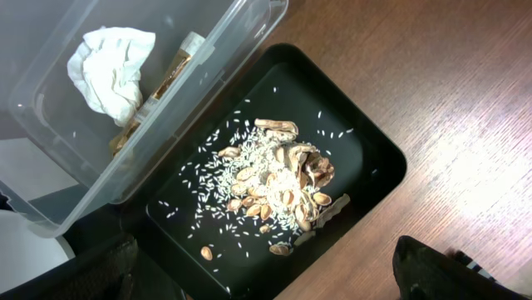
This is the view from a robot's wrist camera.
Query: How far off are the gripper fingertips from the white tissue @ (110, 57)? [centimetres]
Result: Roughly 27.2 centimetres
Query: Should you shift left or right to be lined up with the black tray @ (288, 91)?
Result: Right
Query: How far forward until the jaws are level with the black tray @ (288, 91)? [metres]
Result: Roughly 0.231 metres
